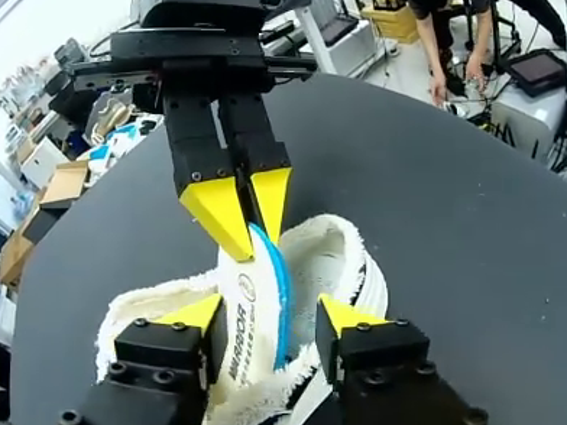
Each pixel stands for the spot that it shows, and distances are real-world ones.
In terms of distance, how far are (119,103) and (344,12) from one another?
4.844ft

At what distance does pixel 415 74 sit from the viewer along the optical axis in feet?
4.92

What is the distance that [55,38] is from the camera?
2.83 metres

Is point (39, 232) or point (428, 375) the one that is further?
point (39, 232)

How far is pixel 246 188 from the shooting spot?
140mm

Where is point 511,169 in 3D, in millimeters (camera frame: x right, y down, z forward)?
(170, -28, 180)

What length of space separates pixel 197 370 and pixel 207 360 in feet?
0.04

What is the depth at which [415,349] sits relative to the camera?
77mm

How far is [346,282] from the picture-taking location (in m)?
0.13

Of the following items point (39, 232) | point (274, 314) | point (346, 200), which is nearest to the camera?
point (274, 314)

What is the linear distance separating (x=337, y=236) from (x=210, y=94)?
102 millimetres

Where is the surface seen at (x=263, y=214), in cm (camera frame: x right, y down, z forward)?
(-0.9, 0.1, 13.4)

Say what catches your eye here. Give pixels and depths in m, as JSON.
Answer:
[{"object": "shoe", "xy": [346, 259], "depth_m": 0.143}, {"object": "blue strip", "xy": [282, 299], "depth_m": 0.120}]

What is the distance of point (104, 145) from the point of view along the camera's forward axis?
1172mm

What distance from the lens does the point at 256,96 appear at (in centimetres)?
15.1

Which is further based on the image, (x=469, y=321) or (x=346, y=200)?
(x=346, y=200)

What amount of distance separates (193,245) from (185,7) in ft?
0.70

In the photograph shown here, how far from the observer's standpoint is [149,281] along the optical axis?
27.8 cm
